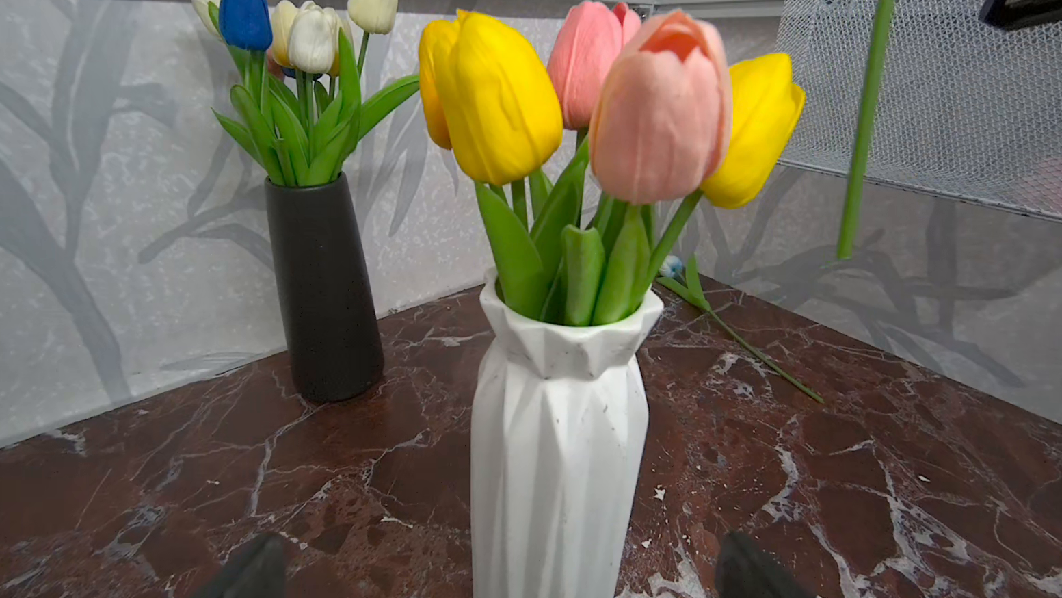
Q: Is the flower seen at 659,129 more than 3 inches wide, edge to edge? (yes/no)
A: no
Q: Length of the black vase seen at 326,300 (longest side)? [inches] A rough figure will do.
A: around 8 inches
Q: Which is closer: the flower seen at 659,129, the white vase seen at 559,417?
A: the flower
